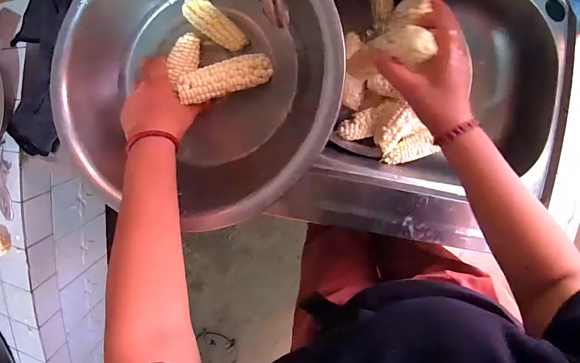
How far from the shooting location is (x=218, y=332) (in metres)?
1.454

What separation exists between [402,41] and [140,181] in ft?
1.011

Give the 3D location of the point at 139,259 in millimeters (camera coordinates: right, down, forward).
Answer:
(-147, 74, 340)

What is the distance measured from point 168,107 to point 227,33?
0.127 m

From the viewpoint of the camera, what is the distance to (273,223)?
4.578 feet

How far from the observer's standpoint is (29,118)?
0.552 meters

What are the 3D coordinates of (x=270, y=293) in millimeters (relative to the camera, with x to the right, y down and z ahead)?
(-75, 420, 1380)

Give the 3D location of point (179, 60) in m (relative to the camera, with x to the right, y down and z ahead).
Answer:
(-0.146, -0.163, 0.471)

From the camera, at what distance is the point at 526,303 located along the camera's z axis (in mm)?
332

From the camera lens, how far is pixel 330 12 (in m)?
0.377

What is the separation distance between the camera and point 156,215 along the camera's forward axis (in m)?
0.374

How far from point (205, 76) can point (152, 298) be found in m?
0.277

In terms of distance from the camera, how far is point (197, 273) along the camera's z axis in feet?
4.965

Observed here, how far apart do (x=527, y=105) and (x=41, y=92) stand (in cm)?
83.5

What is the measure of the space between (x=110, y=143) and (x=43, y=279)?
1.433ft

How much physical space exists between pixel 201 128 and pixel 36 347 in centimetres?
64.6

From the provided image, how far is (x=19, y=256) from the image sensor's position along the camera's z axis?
0.621 metres

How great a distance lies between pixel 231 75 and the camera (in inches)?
18.12
